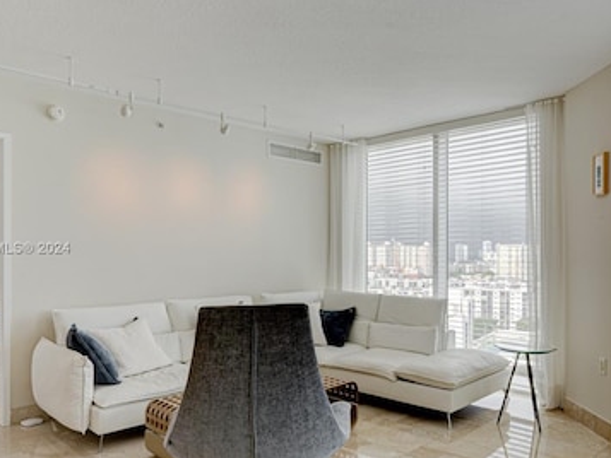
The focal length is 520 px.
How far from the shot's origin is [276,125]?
5.59m

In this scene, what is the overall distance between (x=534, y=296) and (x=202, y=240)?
125 inches

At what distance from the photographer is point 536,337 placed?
4257mm

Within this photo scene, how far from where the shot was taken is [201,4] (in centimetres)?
290

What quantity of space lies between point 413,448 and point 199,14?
2.97 meters

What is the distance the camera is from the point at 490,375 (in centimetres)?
404

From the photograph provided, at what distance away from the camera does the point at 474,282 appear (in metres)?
4.95

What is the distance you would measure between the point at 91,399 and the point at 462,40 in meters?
3.32

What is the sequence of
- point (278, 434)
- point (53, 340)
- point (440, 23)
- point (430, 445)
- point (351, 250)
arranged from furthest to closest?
point (351, 250) > point (53, 340) > point (430, 445) > point (440, 23) > point (278, 434)

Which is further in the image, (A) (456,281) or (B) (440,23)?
(A) (456,281)

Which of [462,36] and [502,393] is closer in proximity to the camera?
[462,36]

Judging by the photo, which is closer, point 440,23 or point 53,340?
point 440,23

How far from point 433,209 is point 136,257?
9.44 ft

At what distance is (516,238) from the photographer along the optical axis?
4594 mm

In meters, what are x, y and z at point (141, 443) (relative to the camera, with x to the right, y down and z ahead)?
(-1.10, 1.49, 3.79)

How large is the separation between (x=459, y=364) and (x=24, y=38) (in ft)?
11.9

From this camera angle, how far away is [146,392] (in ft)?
12.4

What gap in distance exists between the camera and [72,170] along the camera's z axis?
15.2 ft

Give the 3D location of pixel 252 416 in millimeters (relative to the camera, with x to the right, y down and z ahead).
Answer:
(-203, 769, 2173)

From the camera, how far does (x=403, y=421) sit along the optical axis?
3.99 m

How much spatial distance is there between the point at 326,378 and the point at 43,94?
311 cm

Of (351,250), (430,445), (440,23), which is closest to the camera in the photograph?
(440,23)

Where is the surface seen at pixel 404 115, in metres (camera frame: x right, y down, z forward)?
(0.98, -1.09, 4.98)
